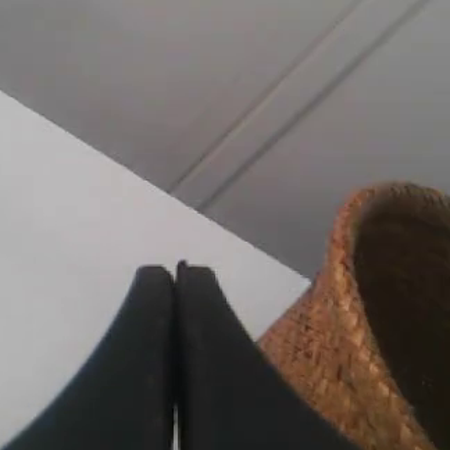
Can the camera see the straw basket right now? Answer in JSON.

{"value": true}

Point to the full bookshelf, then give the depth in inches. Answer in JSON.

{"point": null, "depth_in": null}

